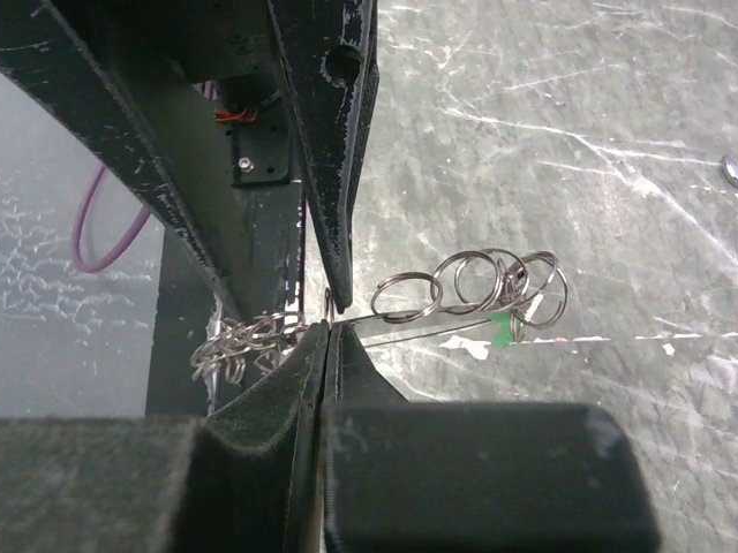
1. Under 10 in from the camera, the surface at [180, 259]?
no
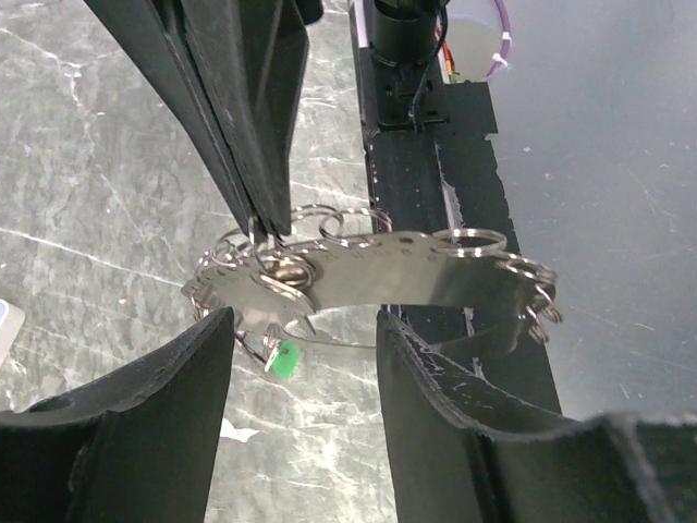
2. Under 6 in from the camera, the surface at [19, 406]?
no
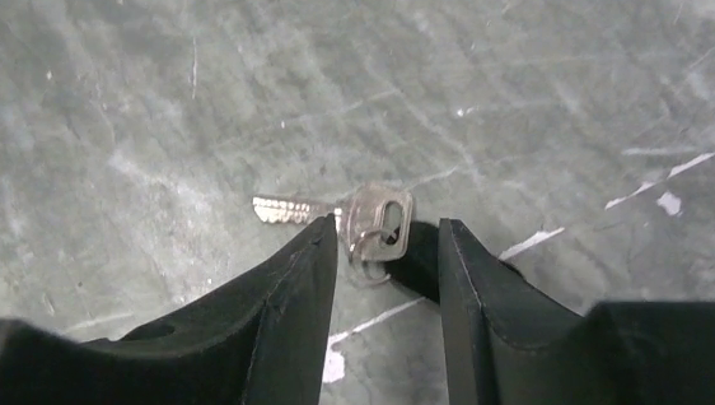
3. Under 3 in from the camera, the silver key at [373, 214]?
no
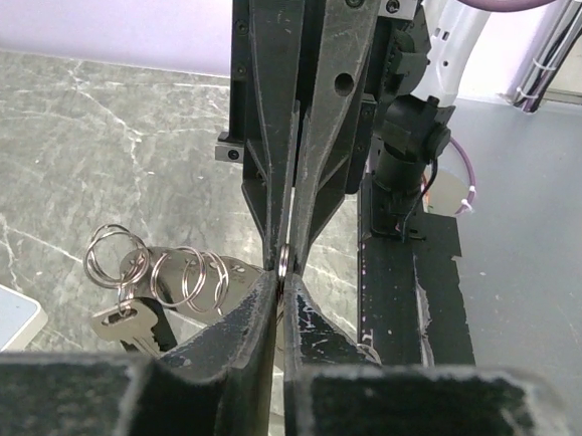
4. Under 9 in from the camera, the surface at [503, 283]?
no
